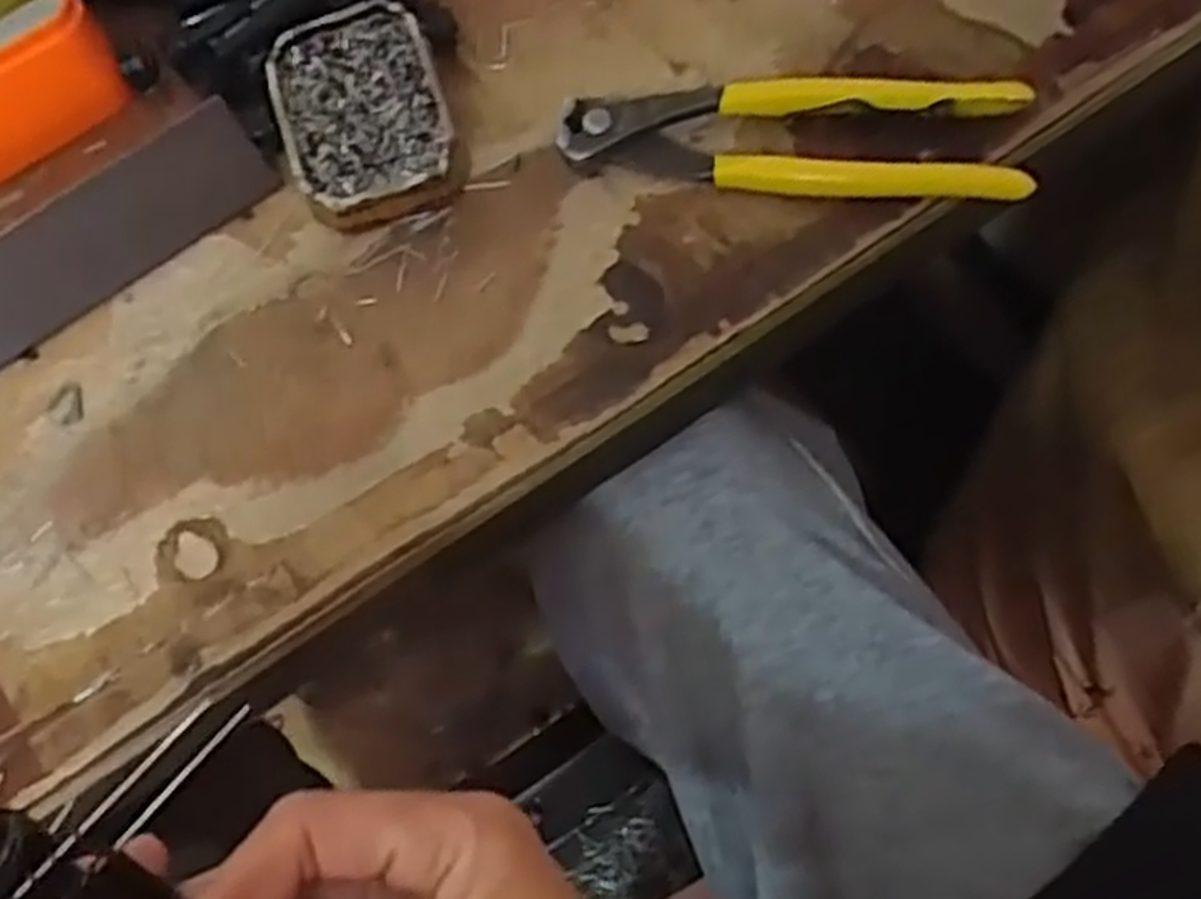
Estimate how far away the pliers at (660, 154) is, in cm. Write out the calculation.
Edge pixels: (569, 163), (1022, 169)
True size across the line of sight ≈ 16.6 cm
Size in pixels = sqrt((1022 - 569)^2 + (169 - 163)^2) = 453 px
Focal length ≈ 1090 px
Distance = focal length * true size / size in pixels = 1090 * 16.6 / 453 = 39.9 cm
